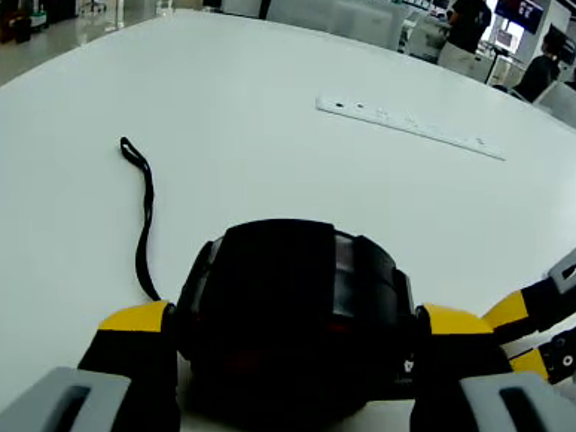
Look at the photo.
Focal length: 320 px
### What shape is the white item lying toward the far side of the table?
It is a long, thin, straight strip.

### Tell me which of the point at (78, 23) and the point at (314, 169) sits nearer to the lens.
The point at (314, 169).

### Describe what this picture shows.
Gripper fingers with black and yellow parts are on either side of a black object with a strap on a white table, with people and desks in the background.

### What's the camera depth reading for the point at (292, 313)? A rough figure will do. Say it as you would aloud.
Seventy-eight millimetres.

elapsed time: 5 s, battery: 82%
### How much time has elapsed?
The elapsed time is 5 s.

### What distance is there between the point at (292, 313) and the point at (423, 37)? A rough figure will do. Say it as you would aloud.
Three thousand four hundred thirty-six millimetres.

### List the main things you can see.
black object, strap loop, white strip, gripper fingers, table, people

### Looking at this photo, what's the depth of the point at (79, 259)? A rough figure will do. Say it as you would aloud.
One hundred fifty-seven millimetres.

